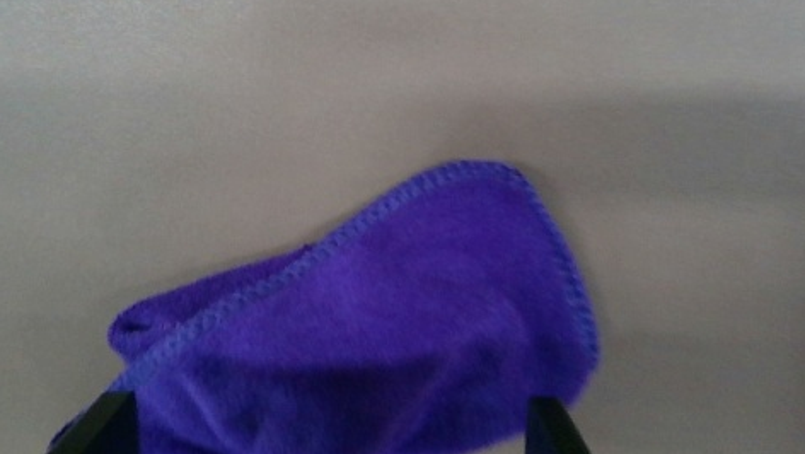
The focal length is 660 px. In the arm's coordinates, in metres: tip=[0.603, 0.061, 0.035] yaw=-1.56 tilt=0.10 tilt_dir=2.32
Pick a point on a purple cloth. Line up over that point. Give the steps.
Purple cloth: at (297, 379)
Going straight down, the gripper lands at: (344, 390)
Error right in the image ~ -0.012 m
Error up in the image ~ 0.003 m
Image right, in the arm's axes = (cos(yaw), sin(yaw)) = (cos(-1.56), sin(-1.56)) = (0.011, -1.000)
Image up, in the arm's axes = (-sin(yaw), cos(yaw)) = (1.000, 0.011)
Move = error right * image right + error up * image up = -0.012 * (0.011, -1.000) + 0.003 * (1.000, 0.011) = (0.003, 0.012) m
Target = tip + move = (0.603, 0.061) + (0.003, 0.012) = (0.606, 0.073) m
Distance to move = sqrt(0.003**2 + 0.012**2) = 0.012 m
Lined up before moving (within 0.02 m)? 0.012 < 0.02, so yes
